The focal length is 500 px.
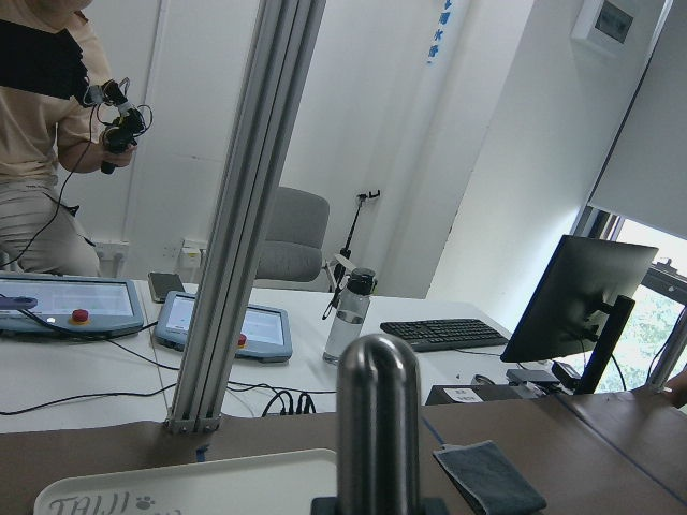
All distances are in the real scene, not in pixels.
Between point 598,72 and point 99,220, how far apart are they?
255.6 cm

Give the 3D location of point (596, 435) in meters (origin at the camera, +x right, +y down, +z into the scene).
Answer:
(0.507, 0.352, 1.002)

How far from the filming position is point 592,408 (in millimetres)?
1112

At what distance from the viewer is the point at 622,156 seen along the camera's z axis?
8.872 ft

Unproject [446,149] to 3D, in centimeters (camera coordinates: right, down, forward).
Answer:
(51.2, -55.6, 250.8)

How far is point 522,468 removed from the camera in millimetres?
824

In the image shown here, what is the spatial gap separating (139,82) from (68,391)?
179.5cm

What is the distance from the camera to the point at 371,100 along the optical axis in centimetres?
275.5

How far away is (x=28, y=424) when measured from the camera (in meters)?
0.756

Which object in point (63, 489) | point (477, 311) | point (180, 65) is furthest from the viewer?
point (180, 65)

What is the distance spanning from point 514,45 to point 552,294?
1.533 m

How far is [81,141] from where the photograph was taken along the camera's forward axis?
1.517 m

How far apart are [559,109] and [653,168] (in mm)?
603

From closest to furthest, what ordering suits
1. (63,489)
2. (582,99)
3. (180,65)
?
(63,489), (180,65), (582,99)

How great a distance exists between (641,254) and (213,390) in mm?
1159

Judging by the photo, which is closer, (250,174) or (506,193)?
(250,174)

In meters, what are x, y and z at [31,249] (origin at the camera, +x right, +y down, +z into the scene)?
(-0.801, -0.028, 1.278)

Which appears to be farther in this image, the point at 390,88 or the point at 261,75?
the point at 390,88

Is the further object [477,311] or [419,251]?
[419,251]

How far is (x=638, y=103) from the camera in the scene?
8.671ft

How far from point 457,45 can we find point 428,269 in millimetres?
1117

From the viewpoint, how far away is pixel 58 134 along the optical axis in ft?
5.022

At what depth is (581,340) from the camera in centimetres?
128.1
